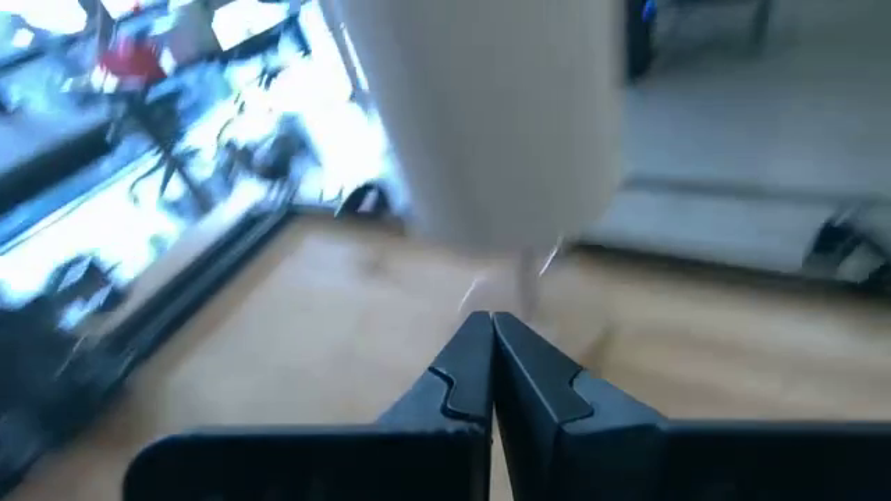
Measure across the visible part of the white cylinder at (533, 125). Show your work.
Actual size: about 13.8 cm
Endpoints: (384, 125), (618, 125)
Apparent size = 618 - 384 = 234 px
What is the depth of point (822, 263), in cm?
39.9
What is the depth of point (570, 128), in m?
0.242
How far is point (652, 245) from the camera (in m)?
0.461
